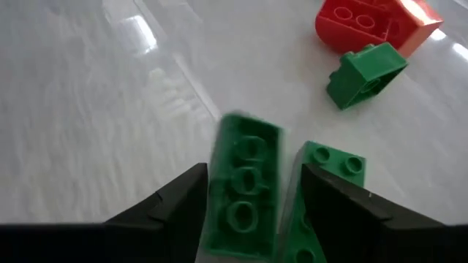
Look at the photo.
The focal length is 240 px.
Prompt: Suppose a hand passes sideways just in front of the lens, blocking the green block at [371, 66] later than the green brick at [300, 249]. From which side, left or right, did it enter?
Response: left

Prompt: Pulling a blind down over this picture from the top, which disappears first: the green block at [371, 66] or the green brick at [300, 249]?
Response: the green block

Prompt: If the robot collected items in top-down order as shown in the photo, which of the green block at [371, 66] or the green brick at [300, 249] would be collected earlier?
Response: the green block

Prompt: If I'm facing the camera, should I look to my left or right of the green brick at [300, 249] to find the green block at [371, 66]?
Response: left

